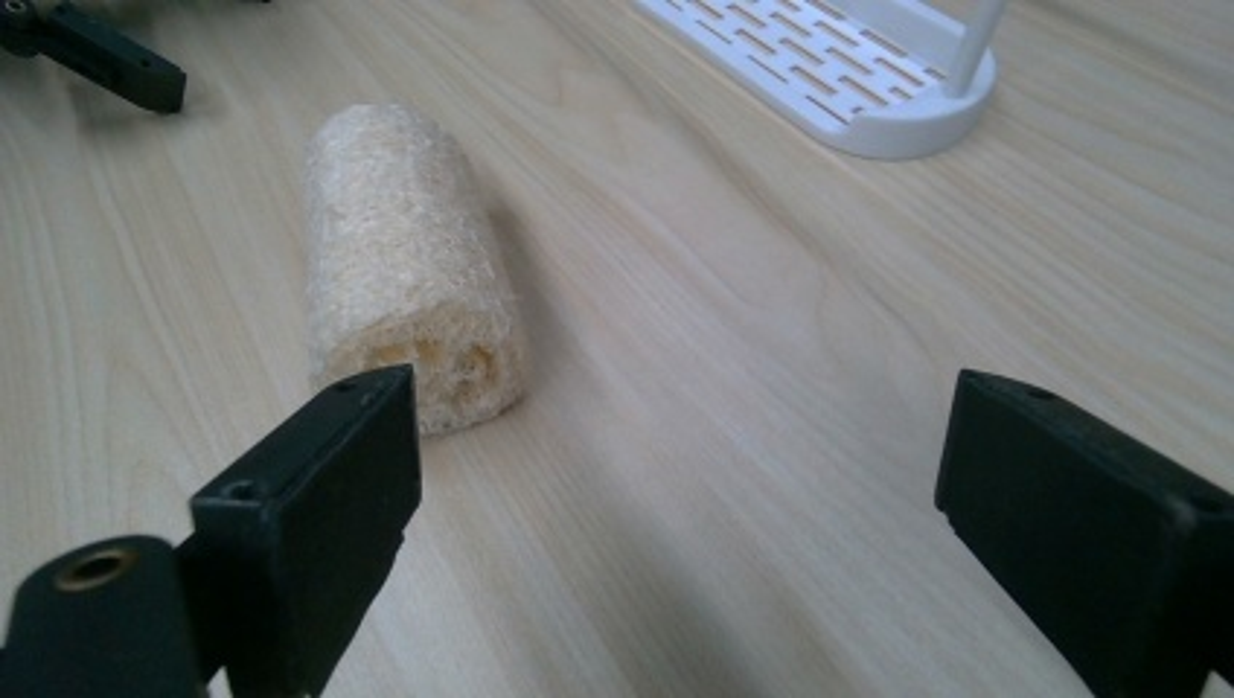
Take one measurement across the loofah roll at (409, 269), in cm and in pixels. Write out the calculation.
True size ~ 4.3 cm
Endpoints: (308, 272), (500, 267)
Size in the image = sqrt((500 - 308)**2 + (272 - 267)**2) = 192 px
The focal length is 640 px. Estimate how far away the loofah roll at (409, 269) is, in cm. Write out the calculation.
Distance = focal length * true size / size in the image = 640 * 4.3 / 192 = 14.3 cm
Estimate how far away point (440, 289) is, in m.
0.134
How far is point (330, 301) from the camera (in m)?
0.134
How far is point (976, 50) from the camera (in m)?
0.185
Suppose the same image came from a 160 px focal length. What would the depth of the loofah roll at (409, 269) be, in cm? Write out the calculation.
Distance = focal length * true size / size in the image = 160 * 4.3 / 192 = 3.6 cm
